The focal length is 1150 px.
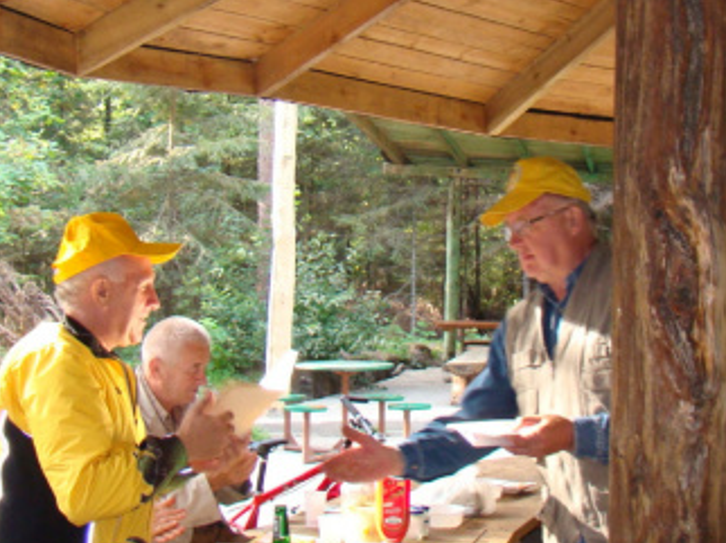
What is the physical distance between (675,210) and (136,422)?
1588mm

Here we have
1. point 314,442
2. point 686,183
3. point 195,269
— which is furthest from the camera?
point 195,269

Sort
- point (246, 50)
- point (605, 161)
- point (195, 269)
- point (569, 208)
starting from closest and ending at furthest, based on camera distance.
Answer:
point (569, 208) → point (246, 50) → point (605, 161) → point (195, 269)

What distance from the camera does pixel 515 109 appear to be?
23.6 ft

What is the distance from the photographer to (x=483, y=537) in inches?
169

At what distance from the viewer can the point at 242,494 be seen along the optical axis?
506cm

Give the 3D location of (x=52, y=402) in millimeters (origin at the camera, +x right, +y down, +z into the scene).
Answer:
(-737, 310, 2781)

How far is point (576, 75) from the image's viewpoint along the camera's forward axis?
7372 mm

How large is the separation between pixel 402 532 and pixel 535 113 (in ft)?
14.3

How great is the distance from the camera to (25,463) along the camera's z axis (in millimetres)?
2891

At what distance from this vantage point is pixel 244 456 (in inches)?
159

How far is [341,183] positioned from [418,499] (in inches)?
867

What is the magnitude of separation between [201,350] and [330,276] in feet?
53.5

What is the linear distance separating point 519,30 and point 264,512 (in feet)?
10.3

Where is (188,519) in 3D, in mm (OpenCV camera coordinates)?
(-683, 968, 4588)

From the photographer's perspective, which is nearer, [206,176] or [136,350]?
[136,350]

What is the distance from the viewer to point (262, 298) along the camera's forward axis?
67.6 ft

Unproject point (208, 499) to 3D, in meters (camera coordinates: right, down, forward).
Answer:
(-0.63, 0.93, 4.80)

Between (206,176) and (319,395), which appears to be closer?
(319,395)

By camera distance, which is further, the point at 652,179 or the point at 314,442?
the point at 314,442

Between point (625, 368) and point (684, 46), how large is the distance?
79 cm

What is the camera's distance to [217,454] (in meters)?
3.26

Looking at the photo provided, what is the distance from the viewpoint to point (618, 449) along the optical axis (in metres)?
2.85
